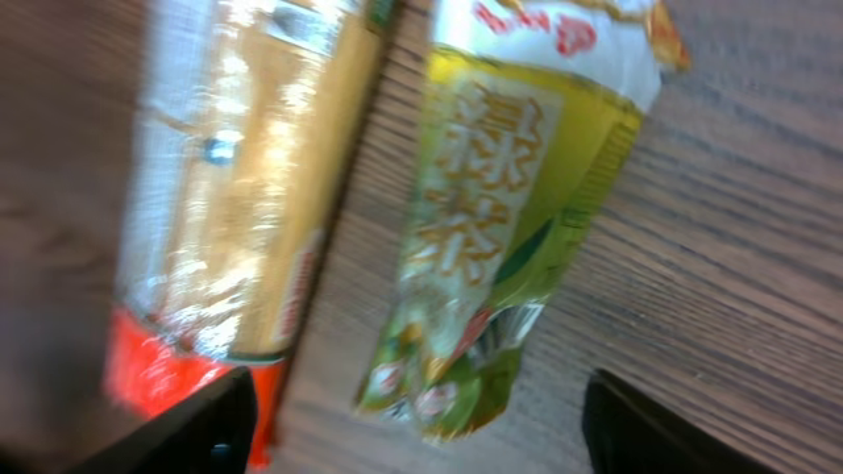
[INFO] up/down move to align with the packet at pixel 261,66 (tool frame): 6 centimeters up
[INFO] the packet at pixel 261,66 side relative to gripper (left/right): left
[INFO] the packet at pixel 261,66 offset from the fingertips along pointing direction: 7 centimeters
